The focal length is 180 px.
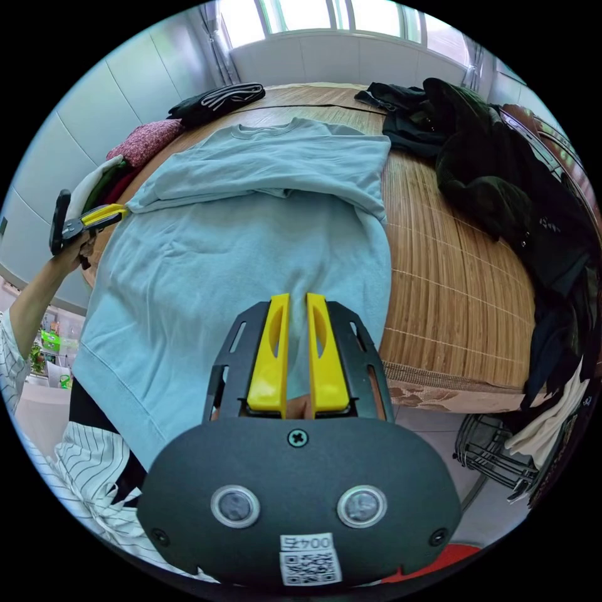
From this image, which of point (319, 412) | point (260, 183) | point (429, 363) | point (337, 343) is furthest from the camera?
point (260, 183)

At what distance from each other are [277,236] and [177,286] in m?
0.137

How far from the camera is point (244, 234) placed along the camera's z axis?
19.1 cm

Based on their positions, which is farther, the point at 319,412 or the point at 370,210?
the point at 370,210

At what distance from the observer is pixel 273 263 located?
0.173 meters

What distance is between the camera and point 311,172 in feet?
0.578

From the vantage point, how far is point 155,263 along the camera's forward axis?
0.646ft

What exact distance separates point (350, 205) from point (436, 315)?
0.156m

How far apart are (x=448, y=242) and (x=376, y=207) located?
112mm

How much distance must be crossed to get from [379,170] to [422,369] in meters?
0.260

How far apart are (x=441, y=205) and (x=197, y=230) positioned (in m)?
0.361

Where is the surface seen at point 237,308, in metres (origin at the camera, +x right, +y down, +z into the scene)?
(-0.063, 0.002, 0.163)

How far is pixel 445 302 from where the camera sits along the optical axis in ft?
0.492

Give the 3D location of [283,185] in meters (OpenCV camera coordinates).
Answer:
(-0.023, -0.139, 0.175)

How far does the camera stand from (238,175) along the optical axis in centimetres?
18.5

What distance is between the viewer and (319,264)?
0.165m

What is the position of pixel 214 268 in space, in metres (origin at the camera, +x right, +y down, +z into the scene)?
(-0.101, -0.044, 0.182)

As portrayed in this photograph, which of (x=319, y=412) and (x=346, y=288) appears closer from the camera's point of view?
(x=319, y=412)

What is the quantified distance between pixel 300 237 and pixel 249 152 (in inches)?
9.12

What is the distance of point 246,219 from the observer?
0.198m

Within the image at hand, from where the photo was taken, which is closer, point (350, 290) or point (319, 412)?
point (319, 412)

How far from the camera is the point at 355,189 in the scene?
0.159 meters

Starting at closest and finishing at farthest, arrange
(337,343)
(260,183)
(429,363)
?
(337,343) < (429,363) < (260,183)
